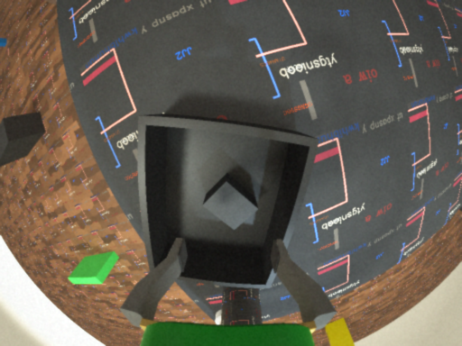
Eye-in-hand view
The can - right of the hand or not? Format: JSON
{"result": true}

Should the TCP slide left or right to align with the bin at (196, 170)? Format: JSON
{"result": "left"}

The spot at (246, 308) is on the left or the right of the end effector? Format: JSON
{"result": "right"}

